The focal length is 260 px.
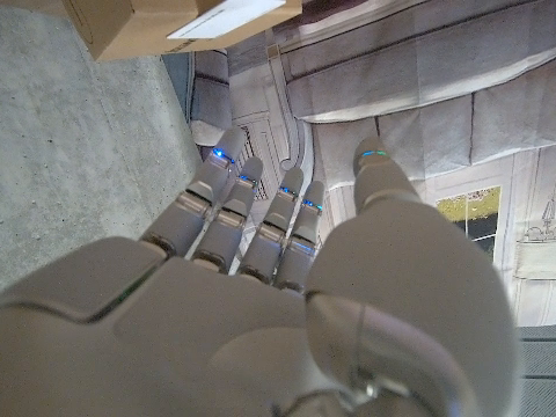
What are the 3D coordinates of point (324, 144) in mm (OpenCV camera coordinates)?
(117, -146, 634)

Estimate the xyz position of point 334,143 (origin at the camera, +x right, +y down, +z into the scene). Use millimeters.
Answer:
(139, -148, 631)

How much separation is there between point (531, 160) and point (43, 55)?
93.0 centimetres

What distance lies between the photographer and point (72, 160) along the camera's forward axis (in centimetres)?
41.3

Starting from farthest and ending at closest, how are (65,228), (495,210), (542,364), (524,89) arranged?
(542,364) > (495,210) > (524,89) > (65,228)

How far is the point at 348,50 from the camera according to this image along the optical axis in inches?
21.69

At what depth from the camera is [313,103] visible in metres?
0.592

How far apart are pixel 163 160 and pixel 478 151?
0.725 metres

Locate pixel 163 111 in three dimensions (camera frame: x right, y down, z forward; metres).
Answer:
(-0.283, -0.222, 0.653)

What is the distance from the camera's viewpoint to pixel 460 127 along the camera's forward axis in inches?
21.25

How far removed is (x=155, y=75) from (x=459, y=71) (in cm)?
66.6

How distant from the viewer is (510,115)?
0.528 metres

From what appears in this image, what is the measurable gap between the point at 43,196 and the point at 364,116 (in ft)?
1.964

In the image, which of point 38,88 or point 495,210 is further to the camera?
point 495,210

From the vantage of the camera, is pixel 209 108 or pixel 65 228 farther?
pixel 209 108

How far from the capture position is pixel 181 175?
2.304 ft

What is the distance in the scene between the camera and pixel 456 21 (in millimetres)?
482

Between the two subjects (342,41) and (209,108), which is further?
(209,108)

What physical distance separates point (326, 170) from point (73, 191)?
20.18 inches

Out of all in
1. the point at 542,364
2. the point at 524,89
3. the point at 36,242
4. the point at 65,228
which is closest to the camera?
the point at 36,242

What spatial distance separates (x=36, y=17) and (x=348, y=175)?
61.7cm

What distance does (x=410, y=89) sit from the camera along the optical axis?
53.4 cm

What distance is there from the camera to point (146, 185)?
56.8cm
